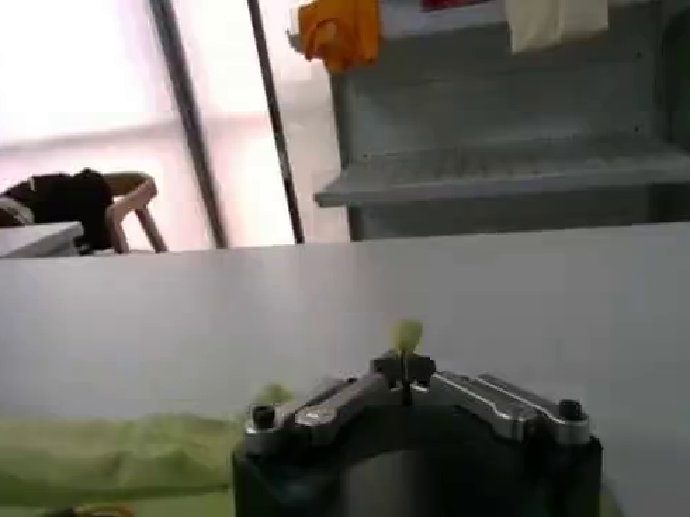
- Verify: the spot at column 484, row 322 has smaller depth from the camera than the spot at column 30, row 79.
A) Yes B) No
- A)
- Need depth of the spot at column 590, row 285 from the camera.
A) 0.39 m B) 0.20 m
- A)
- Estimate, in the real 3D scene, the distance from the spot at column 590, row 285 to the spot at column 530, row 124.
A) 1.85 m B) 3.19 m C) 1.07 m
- C)
